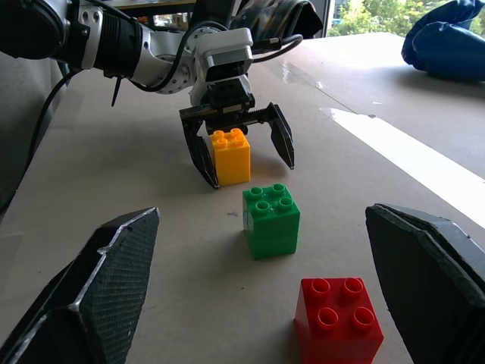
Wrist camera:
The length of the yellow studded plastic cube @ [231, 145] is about 46 millimetres.
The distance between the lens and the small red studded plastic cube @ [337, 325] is 130 millimetres.
